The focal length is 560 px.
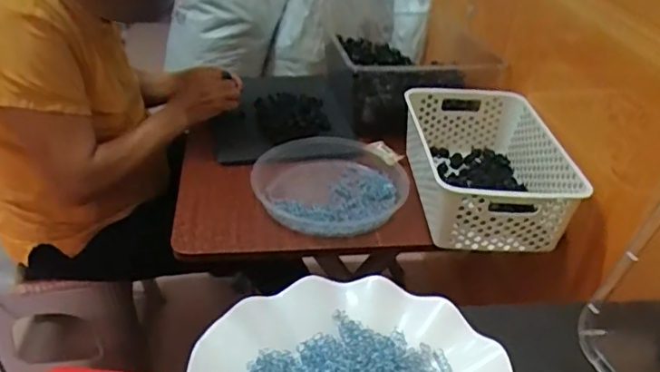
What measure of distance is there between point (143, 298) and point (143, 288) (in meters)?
0.069

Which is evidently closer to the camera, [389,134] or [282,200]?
[282,200]

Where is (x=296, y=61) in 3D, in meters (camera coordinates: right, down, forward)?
(-0.106, -0.390, 1.761)

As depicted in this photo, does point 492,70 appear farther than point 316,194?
Yes

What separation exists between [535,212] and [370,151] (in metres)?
0.322

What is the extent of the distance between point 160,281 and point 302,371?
107.7cm

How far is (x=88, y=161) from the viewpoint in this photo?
84.6 cm

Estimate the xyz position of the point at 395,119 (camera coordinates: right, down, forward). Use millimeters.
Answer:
(122, -123, 1039)

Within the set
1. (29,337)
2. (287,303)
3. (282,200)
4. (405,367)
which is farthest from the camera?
(29,337)

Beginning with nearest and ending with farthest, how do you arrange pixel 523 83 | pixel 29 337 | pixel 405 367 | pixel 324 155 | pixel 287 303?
pixel 405 367 < pixel 287 303 < pixel 324 155 < pixel 523 83 < pixel 29 337

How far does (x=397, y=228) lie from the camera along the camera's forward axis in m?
0.819

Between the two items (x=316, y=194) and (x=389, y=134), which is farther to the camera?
(x=389, y=134)

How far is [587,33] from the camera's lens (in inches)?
39.73

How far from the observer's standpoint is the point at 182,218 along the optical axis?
0.825m

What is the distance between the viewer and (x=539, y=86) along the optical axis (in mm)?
1052

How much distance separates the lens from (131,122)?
95.8cm

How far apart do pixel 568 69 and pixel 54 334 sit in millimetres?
1228

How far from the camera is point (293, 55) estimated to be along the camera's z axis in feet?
5.572

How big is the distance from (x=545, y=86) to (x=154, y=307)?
1.031 meters

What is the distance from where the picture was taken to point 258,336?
35.1cm

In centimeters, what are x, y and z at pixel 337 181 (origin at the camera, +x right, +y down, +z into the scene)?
(1.2, -0.6, 88.8)

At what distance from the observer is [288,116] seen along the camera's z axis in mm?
1062

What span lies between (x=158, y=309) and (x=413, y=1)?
1.050m
